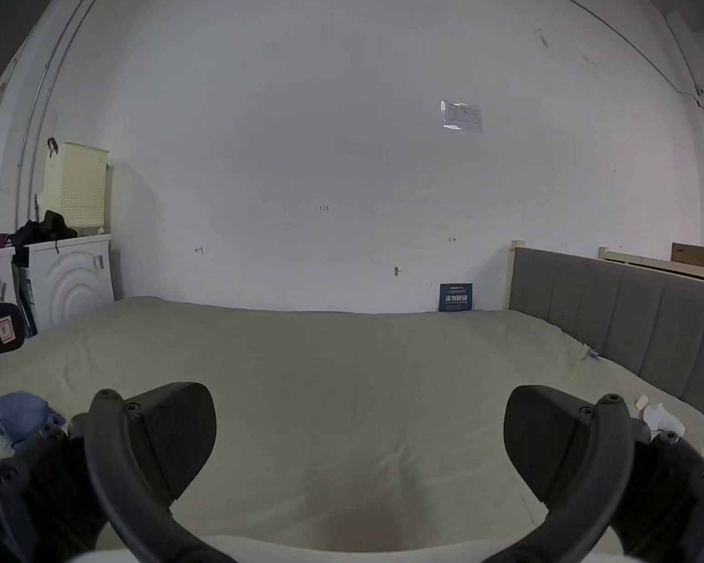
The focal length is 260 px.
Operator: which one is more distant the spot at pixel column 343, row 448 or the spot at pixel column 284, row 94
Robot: the spot at pixel column 284, row 94
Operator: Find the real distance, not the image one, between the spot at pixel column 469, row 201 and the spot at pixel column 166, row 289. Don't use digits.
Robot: one hundred sixty-nine centimetres
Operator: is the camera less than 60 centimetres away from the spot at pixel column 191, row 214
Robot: no
